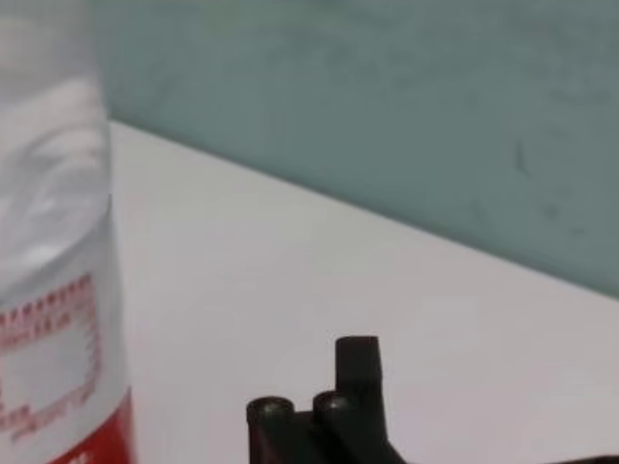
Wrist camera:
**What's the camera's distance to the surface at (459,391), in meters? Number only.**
0.354

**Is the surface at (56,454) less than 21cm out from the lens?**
Yes

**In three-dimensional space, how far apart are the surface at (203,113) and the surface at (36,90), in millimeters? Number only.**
434

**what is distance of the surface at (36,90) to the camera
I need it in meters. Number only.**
0.154

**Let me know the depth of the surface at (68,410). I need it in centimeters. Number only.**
16.9

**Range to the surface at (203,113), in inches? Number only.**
23.0

